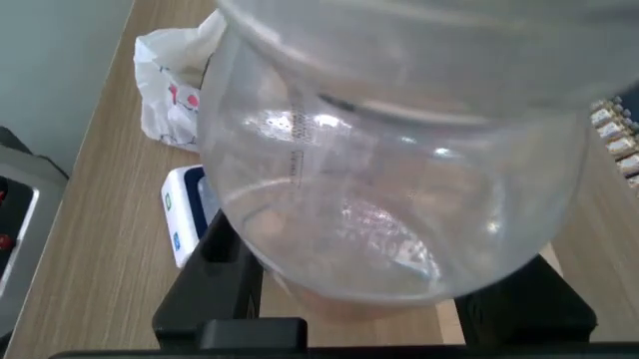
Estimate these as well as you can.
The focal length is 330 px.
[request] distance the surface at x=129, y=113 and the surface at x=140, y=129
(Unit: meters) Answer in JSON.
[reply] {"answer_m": 0.025}
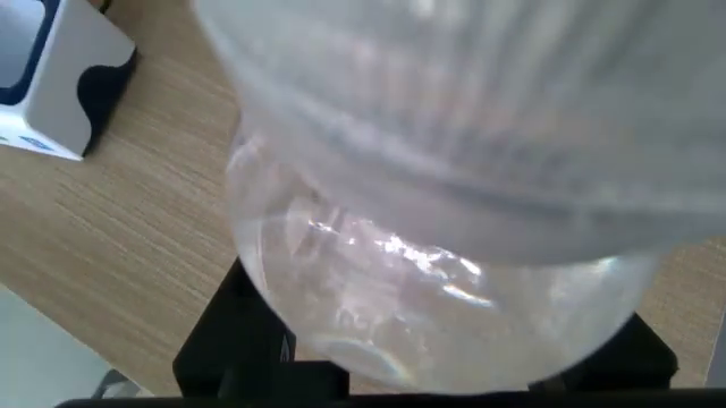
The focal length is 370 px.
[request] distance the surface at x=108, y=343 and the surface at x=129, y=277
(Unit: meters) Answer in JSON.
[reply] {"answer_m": 0.044}
